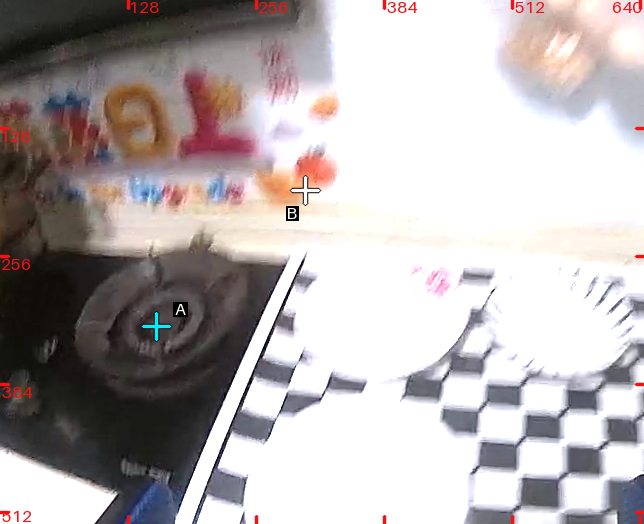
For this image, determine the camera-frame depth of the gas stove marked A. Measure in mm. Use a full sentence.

In camera coordinates, the gas stove marked A has a depth of 728 mm.

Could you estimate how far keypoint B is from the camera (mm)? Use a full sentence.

From the lens, keypoint B is about 828 mm away.

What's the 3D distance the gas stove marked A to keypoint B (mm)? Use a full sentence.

The 3D distance between the gas stove marked A and keypoint B comes to 295 mm.

